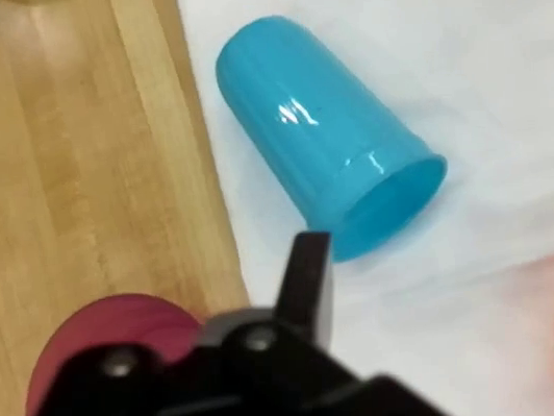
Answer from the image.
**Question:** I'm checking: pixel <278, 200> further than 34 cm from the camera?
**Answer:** Yes

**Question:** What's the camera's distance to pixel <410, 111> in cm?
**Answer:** 40.7 cm

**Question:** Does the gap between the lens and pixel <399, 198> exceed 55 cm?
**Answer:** No

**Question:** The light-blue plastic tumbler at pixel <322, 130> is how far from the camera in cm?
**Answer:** 35.8 cm

